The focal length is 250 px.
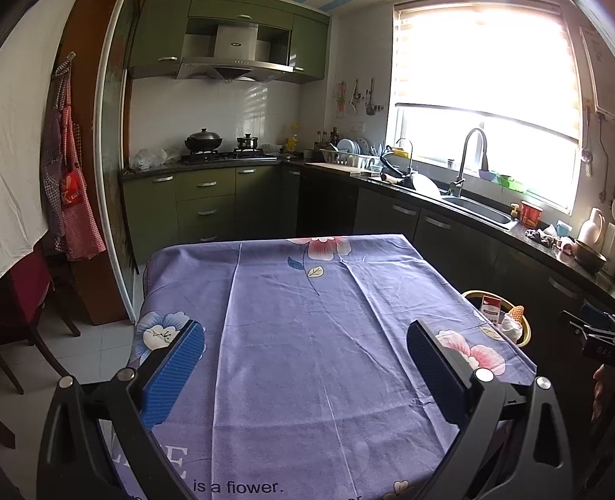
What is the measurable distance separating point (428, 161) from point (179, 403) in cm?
173.6

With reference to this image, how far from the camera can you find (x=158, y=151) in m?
1.557

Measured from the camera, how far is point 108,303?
1030 mm

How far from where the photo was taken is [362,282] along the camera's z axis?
485 mm

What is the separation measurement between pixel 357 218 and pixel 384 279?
880mm

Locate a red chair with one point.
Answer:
(18, 297)

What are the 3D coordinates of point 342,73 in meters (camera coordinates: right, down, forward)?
(0.319, -1.612, 1.823)

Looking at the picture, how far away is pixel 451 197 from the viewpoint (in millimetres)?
1135

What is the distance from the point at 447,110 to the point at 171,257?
1.752 m

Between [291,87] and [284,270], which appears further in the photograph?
[291,87]

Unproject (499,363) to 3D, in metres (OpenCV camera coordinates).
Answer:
(0.313, 0.182, 0.278)

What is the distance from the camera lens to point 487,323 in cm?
37.0

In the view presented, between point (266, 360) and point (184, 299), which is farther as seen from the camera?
point (184, 299)

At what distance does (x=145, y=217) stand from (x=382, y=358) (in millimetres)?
1744

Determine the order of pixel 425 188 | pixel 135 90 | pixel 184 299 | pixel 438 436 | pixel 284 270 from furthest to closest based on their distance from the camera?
pixel 135 90 > pixel 425 188 > pixel 284 270 > pixel 184 299 > pixel 438 436

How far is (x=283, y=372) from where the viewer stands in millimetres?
282

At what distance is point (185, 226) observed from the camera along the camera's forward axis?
166.4 cm

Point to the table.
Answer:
(299, 313)

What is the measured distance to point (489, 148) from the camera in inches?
43.79
